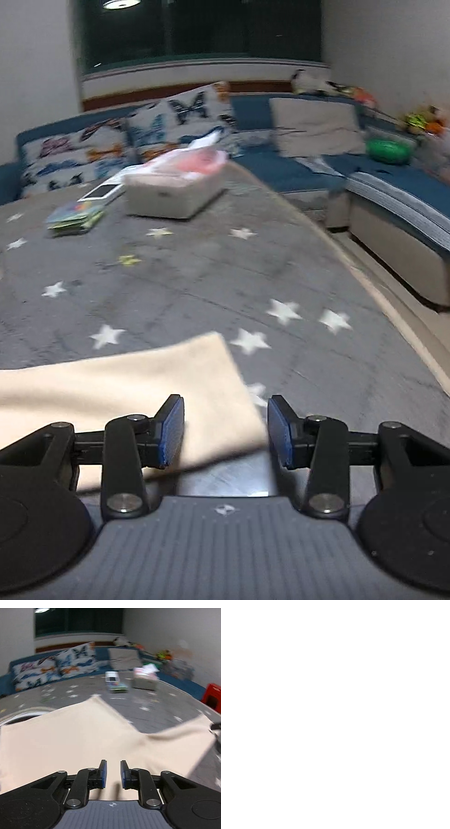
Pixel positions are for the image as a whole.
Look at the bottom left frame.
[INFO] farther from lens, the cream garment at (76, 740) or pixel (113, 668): pixel (113, 668)
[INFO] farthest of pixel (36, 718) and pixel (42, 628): pixel (42, 628)
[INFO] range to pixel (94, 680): 55.8 centimeters
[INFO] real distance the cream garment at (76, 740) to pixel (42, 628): 281.1 centimeters
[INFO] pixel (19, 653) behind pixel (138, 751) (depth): 127.6 centimeters
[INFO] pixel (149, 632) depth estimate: 228.5 centimeters
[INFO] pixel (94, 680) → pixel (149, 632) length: 248.9 centimeters
